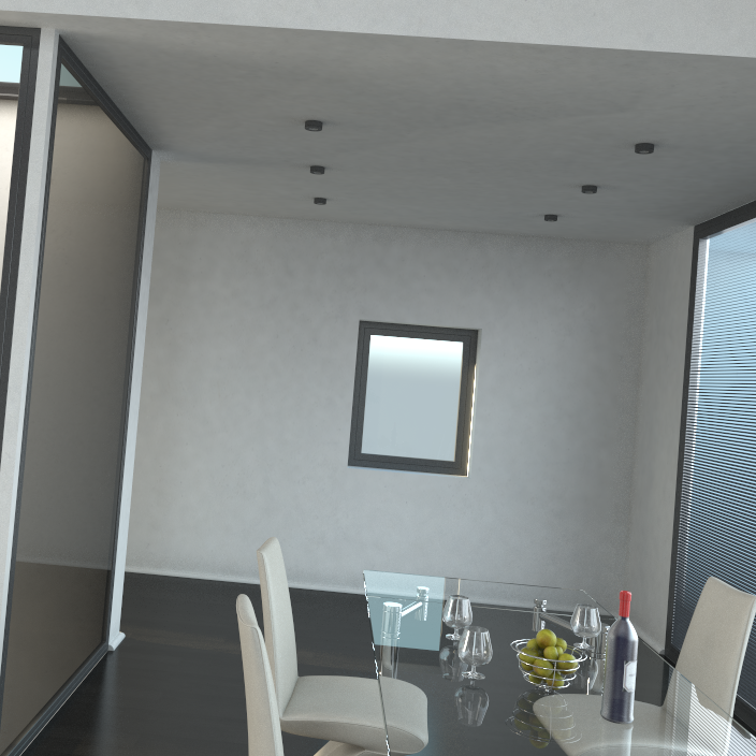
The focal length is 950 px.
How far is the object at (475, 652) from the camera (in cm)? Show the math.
Endpoints: (475, 626), (475, 679)
Actual span ≈ 15.2 cm
Span in pixels = 679 − 626 = 53 px
Depth = focal length × actual span / span in pixels = 950 × 15.2 / 53 = 272.5 cm
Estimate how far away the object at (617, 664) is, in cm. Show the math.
Endpoints: (626, 590), (617, 723)
Actual span ≈ 34.3 cm
Span in pixels = √((626 − 617)² + (723 − 590)²) = 133 px
Depth = focal length × actual span / span in pixels = 950 × 34.3 / 133 = 245.0 cm
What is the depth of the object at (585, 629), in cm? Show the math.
Endpoints: (583, 604), (587, 649)
Actual span ≈ 15.1 cm
Span in pixels = √((587 − 583)² + (649 − 604)²) = 45 px
Depth = focal length × actual span / span in pixels = 950 × 15.1 / 45 = 318.8 cm
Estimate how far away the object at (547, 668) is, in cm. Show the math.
Endpoints: (510, 644), (585, 663)
Actual span ≈ 21.4 cm
Span in pixels = √((585 − 510)² + (663 − 644)²) = 77 px
Depth = focal length × actual span / span in pixels = 950 × 21.4 / 77 = 264.0 cm
